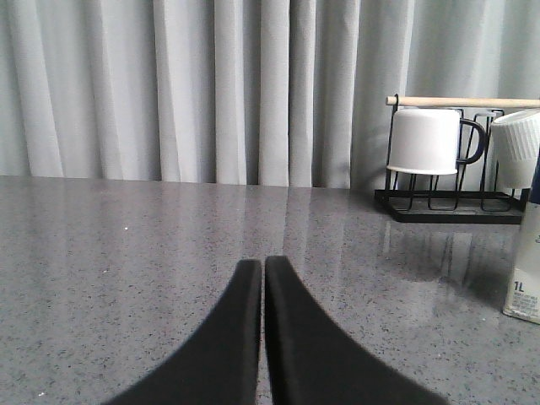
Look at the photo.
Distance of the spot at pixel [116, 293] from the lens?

39.7 cm.

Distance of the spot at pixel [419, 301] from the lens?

39.3 cm.

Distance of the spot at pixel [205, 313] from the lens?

36.3 cm.

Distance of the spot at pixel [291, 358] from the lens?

6.9 cm.

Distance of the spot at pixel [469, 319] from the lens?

36.7 cm.

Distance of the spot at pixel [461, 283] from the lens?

43.1 cm.

